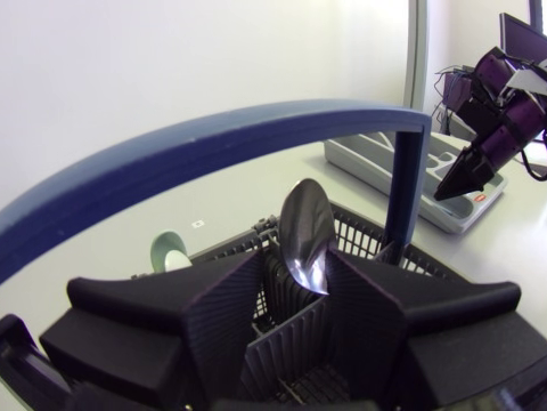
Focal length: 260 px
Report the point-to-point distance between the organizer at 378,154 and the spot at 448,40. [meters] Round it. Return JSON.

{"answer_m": 1.61}

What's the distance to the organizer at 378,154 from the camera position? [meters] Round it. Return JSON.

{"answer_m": 0.49}

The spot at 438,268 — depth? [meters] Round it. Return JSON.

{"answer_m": 0.14}

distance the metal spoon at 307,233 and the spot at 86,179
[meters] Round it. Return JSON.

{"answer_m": 0.09}

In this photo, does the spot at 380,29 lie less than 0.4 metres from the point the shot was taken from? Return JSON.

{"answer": false}

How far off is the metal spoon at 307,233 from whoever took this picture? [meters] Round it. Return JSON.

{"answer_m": 0.11}

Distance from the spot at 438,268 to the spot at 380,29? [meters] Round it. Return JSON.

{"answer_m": 1.05}

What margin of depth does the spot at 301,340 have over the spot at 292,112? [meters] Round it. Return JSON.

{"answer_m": 0.08}

